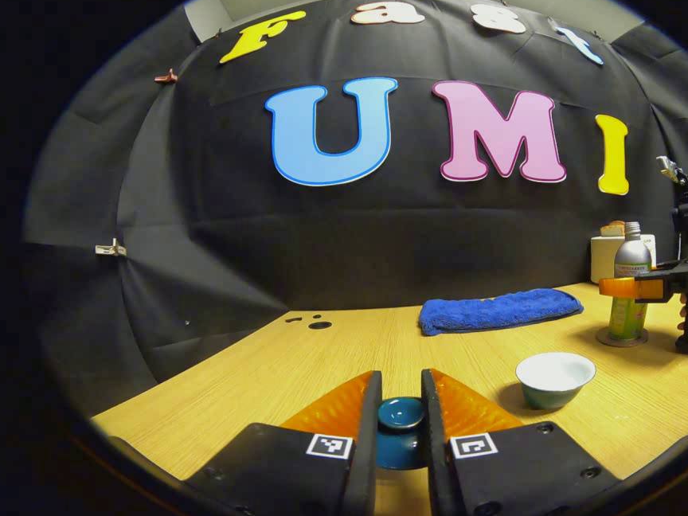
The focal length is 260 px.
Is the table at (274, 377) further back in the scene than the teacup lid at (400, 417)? yes
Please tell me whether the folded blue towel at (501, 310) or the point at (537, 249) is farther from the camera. point at (537, 249)
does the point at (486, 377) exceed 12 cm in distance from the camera yes
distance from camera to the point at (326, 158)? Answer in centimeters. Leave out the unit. 55.1
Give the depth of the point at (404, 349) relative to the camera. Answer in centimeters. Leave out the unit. 39.5
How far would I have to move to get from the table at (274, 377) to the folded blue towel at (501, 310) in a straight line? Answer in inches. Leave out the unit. 17.2
